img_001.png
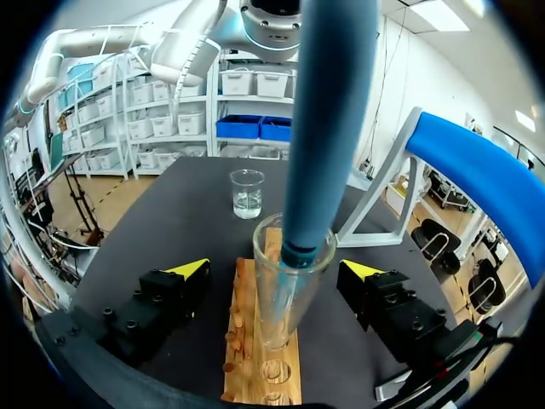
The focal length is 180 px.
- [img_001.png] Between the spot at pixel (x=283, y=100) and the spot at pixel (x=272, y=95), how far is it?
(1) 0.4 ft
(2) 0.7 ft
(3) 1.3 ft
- 1
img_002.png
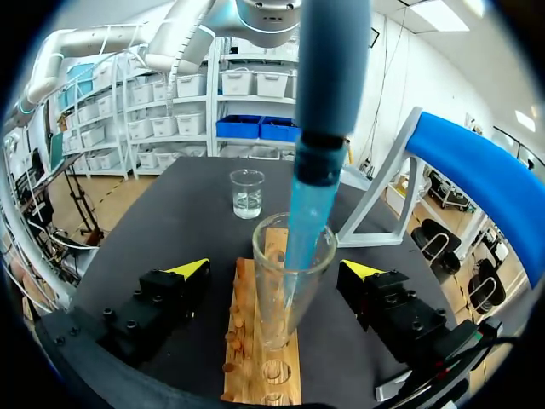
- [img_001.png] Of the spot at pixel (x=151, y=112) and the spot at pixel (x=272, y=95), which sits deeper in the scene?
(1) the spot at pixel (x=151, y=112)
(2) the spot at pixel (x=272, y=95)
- 1
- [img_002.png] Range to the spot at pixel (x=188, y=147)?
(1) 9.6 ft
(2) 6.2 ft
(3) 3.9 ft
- 2
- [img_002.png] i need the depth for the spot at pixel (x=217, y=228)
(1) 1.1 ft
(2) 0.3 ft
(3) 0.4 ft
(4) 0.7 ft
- 1
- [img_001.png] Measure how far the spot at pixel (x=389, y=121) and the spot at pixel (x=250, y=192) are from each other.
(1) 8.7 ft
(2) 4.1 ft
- 1
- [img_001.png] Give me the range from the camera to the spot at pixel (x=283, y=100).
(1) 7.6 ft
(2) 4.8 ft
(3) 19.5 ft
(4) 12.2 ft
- 2
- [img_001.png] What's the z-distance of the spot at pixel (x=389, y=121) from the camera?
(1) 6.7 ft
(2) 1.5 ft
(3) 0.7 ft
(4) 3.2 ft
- 1
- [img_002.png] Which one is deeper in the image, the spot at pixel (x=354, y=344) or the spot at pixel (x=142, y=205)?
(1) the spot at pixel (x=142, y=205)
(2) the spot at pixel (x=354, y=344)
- 1
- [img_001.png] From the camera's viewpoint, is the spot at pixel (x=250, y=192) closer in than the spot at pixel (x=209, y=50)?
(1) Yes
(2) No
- 2
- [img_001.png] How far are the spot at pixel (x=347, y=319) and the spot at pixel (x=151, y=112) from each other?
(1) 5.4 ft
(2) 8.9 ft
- 2
